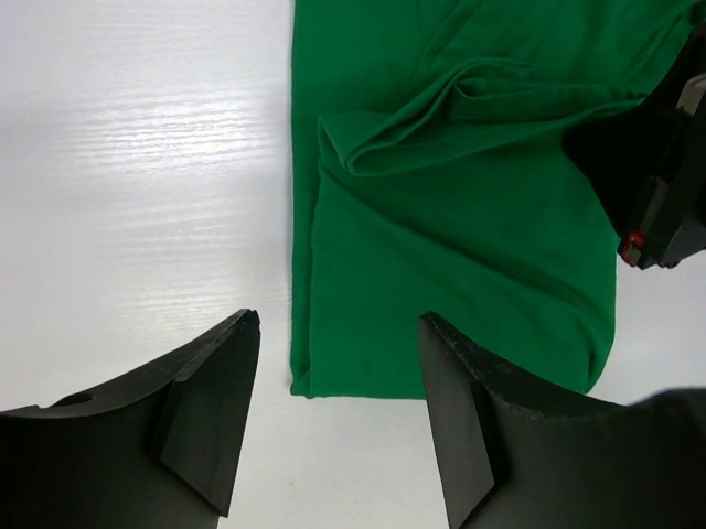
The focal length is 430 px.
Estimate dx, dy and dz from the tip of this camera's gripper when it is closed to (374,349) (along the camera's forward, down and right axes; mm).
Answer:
(119, 33, 17)

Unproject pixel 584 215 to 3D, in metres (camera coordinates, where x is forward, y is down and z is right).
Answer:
(0.259, -0.033, 0.138)

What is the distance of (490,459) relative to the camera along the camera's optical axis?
0.231 ft

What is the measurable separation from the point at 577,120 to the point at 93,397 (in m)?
0.258

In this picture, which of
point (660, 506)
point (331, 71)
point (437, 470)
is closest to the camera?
point (660, 506)

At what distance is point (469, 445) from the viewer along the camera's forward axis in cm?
8.4

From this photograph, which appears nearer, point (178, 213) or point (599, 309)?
point (178, 213)

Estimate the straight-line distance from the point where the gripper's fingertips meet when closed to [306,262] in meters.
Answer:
0.115

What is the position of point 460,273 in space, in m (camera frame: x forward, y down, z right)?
(0.259, 0.002, 0.063)

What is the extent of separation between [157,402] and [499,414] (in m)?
0.057

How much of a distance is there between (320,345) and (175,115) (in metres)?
0.154

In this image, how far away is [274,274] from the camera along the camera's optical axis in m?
0.268

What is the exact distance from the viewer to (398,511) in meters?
0.340

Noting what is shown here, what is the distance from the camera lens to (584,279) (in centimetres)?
27.1

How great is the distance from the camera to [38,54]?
0.217 m

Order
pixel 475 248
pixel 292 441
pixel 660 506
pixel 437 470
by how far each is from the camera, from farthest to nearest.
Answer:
pixel 437 470 > pixel 292 441 > pixel 475 248 > pixel 660 506

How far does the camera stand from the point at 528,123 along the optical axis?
0.782ft

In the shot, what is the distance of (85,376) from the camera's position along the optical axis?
272 millimetres

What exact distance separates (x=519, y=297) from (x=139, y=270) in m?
0.231

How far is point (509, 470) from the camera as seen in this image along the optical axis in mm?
63

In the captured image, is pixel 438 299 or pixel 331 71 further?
pixel 438 299

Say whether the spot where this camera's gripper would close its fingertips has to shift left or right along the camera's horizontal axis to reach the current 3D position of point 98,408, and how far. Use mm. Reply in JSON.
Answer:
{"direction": "left", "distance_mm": 35}

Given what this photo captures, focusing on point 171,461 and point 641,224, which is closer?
point 171,461

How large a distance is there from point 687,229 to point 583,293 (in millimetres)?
113

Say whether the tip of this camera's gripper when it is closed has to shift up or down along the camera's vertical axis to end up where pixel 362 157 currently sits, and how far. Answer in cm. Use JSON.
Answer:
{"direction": "up", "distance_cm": 7.6}

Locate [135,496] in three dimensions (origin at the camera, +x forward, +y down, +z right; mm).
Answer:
(67, 36, -35)

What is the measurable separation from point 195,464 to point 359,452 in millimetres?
249
